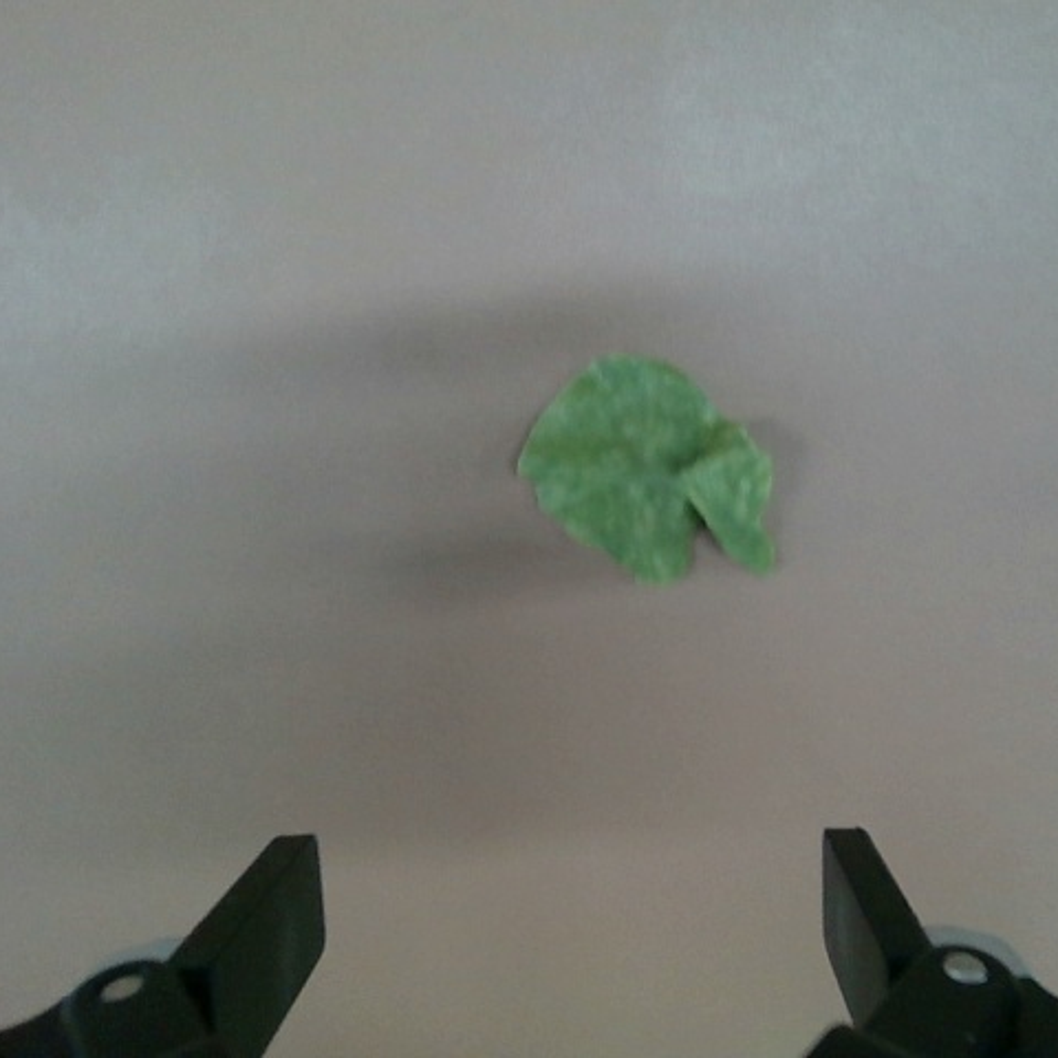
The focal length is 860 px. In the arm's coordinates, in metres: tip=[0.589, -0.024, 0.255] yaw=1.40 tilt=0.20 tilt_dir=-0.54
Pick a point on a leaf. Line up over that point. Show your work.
Leaf: at (633, 461)
Spot straight below the gripper: (642, 493)
Gap right in the image ~ -0.004 m
Gap up in the image ~ 0.016 m
Image right, in the arm's axes = (cos(yaw), sin(yaw)) = (cos(1.40), sin(1.40)) = (0.170, 0.985)
Image up, in the arm's axes = (-sin(yaw), cos(yaw)) = (-0.985, 0.170)
Move = gap right * image right + gap up * image up = -0.004 * (0.170, 0.985) + 0.016 * (-0.985, 0.170) = (-0.016, -0.001) m
New position = tip + move = (0.589, -0.024) + (-0.016, -0.001) = (0.573, -0.025) m
Length of the move = sqrt((-0.016)**2 + (-0.001)**2) = 0.016 m
Already lined up (within 0.02 m)? 0.016 < 0.02, so yes
